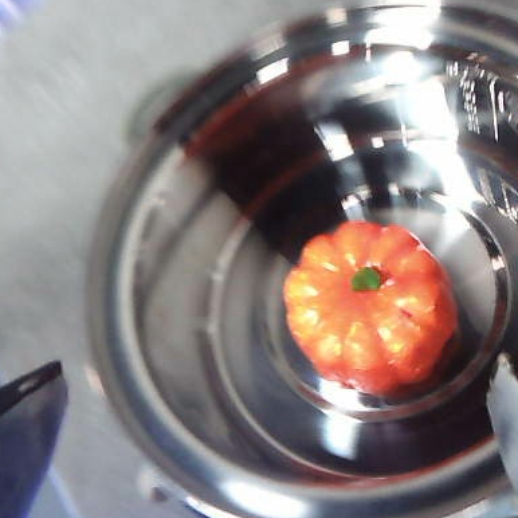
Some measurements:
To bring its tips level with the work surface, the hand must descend 8.8 in.
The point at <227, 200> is 3.7 in above the work surface.
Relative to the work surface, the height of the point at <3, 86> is 0.0 in.
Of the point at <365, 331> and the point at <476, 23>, the point at <365, 331> is lower.
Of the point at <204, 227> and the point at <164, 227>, the point at <164, 227> is higher.
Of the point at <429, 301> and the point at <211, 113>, the point at <429, 301> is lower.
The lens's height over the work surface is 13.6 in.
